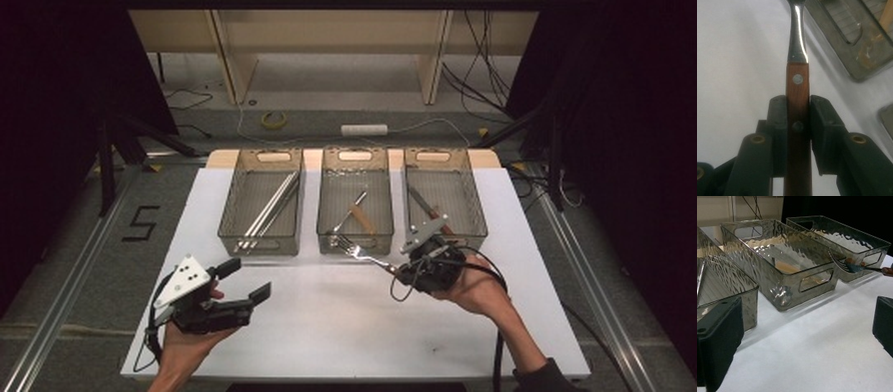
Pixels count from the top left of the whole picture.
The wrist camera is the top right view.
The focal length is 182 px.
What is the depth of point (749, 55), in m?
0.212
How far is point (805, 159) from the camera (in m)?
0.085
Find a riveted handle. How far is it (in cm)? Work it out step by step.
Pixel: (797, 101)
Edges: (786, 97), (809, 97)
Size in the image = 809 − 786 = 23 px
Real size ≈ 1.1 cm
Distance from the camera = focal length × real size ÷ size in the image = 182 × 1.1 ÷ 23 = 8.7 cm
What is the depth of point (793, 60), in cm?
9.0
